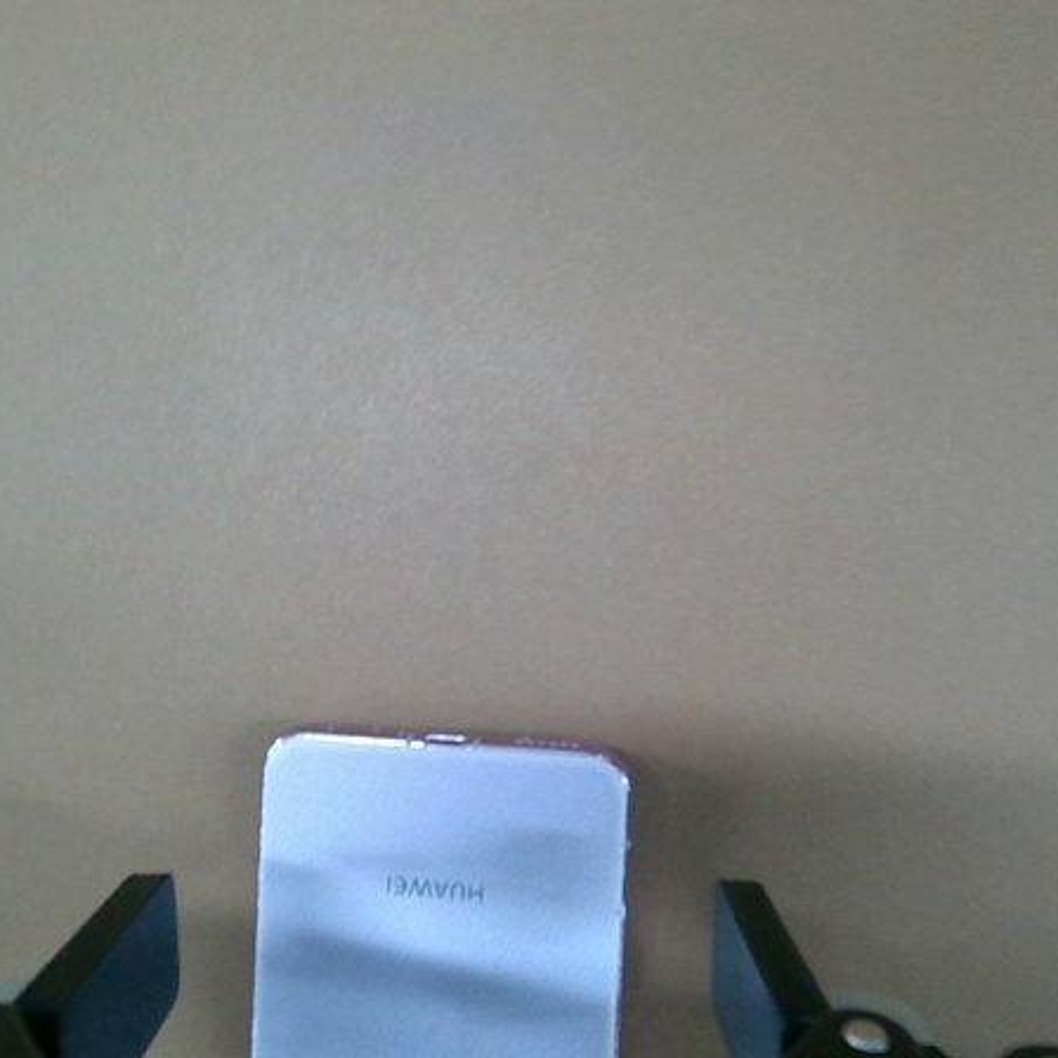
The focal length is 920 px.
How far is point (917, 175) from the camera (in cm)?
19.5
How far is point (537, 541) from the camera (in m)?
0.198
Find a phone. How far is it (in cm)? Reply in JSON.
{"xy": [442, 867], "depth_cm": 18.2}
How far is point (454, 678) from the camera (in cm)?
19.8
